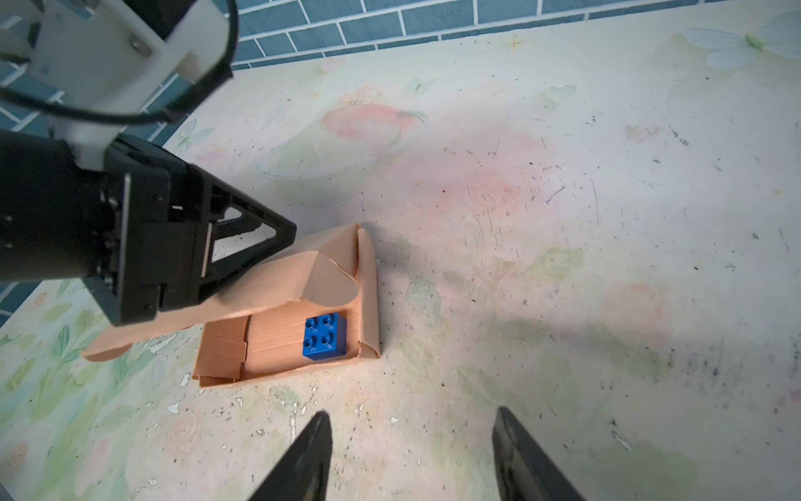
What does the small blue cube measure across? The small blue cube is roughly 35 mm across.
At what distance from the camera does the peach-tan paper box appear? The peach-tan paper box appears at a camera distance of 278 mm.
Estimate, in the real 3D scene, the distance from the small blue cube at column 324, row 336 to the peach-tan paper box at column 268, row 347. The small blue cube and the peach-tan paper box sit about 77 mm from each other.
